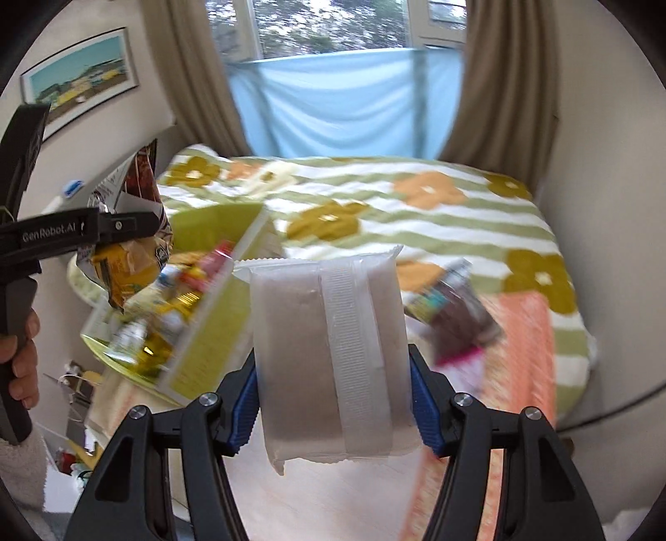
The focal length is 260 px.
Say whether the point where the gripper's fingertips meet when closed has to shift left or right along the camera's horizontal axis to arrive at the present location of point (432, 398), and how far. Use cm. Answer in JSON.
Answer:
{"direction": "right", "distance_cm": 3.2}

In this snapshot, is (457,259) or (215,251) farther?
(457,259)

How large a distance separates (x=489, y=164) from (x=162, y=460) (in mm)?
1352

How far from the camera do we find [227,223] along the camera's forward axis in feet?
1.305

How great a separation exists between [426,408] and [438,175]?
3.293 ft

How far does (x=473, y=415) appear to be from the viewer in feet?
0.204

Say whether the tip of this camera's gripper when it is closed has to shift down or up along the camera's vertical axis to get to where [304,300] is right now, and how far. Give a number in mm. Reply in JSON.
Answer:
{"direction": "up", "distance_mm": 30}

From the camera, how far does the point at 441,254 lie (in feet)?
2.075

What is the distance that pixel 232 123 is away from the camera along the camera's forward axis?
1156 mm

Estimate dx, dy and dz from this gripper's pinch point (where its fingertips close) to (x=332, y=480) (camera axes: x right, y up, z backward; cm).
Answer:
(-0.1, -17.2, -8.4)

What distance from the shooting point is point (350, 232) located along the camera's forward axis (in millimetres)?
734

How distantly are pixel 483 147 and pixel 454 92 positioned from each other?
33.0 cm

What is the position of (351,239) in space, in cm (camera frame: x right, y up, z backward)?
(5.2, 12.1, -70.8)

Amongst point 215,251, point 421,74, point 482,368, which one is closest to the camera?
point 482,368

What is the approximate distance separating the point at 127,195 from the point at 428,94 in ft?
4.420

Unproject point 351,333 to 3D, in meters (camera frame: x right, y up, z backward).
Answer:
(0.007, -0.018, -0.093)

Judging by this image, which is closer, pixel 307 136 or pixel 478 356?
pixel 478 356

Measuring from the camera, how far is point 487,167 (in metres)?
0.971

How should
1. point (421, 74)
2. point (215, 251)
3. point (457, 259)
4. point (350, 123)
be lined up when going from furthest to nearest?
point (350, 123) → point (421, 74) → point (457, 259) → point (215, 251)

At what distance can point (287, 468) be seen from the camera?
0.227 meters

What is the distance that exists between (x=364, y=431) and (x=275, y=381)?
39mm

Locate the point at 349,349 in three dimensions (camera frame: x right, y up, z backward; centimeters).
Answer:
(0.6, -2.4, -9.2)

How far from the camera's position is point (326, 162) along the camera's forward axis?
104.5cm

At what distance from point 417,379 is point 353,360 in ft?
0.084

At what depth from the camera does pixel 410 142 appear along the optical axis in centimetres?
117.1

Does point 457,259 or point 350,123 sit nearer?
point 457,259

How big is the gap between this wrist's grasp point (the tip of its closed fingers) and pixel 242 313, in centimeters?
19.3
